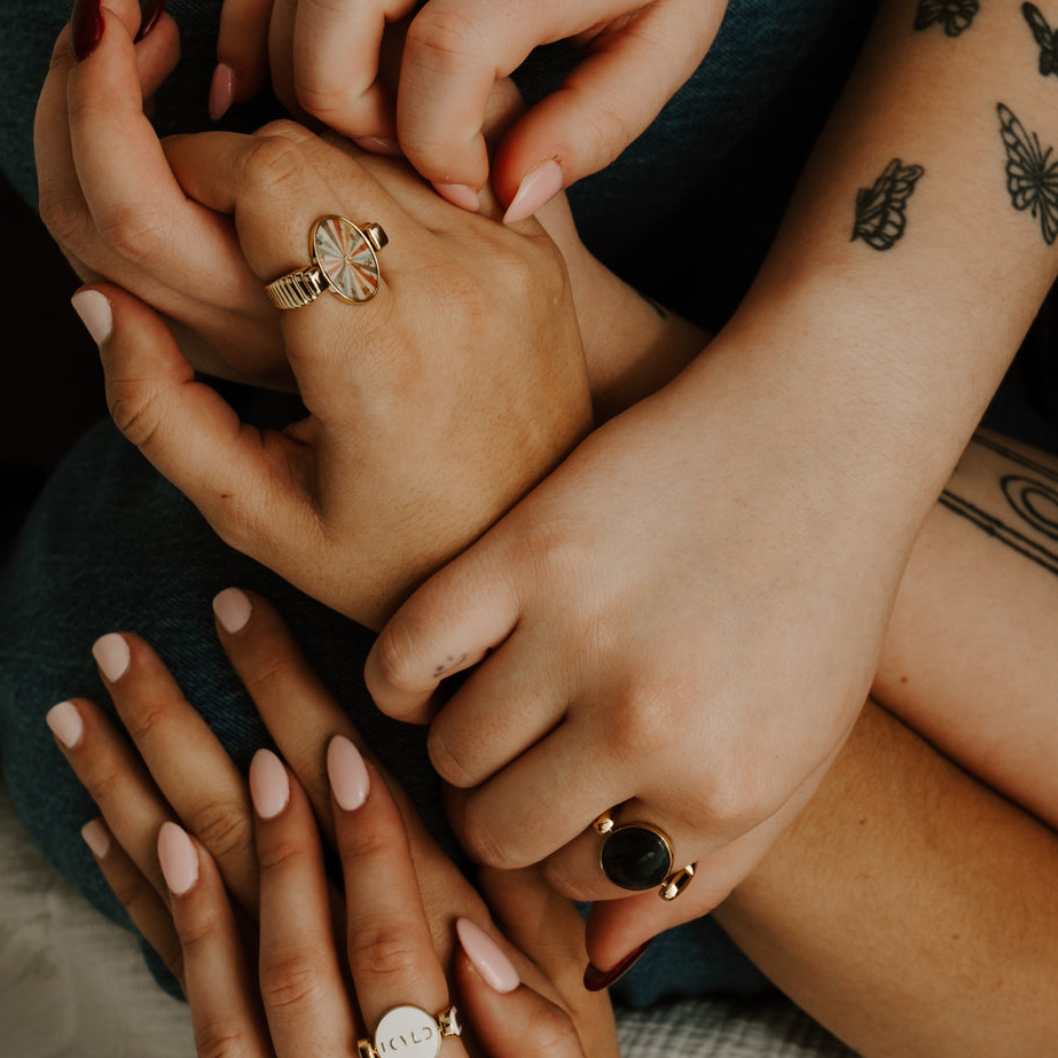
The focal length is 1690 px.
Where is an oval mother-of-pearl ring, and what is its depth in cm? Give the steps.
Location: (408, 1040)
Edge pixels: (360, 1056), (460, 1020)
Size in pixels = √((460 - 360)² + (1056 - 1020)²) = 106 px
Real size ≈ 1.9 cm
Distance = focal length × real size / size in pixels = 1690 × 1.9 / 106 = 30.3 cm
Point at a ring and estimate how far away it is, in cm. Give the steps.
Location: (335, 265)
Edge pixels: (272, 300), (386, 233)
Size in pixels = √((386 - 272)² + (300 - 233)²) = 132 px
Real size ≈ 2.1 cm
Distance = focal length × real size / size in pixels = 1690 × 2.1 / 132 = 26.9 cm
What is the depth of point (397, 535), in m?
0.294
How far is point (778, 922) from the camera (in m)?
0.334
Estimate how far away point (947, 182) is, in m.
0.328
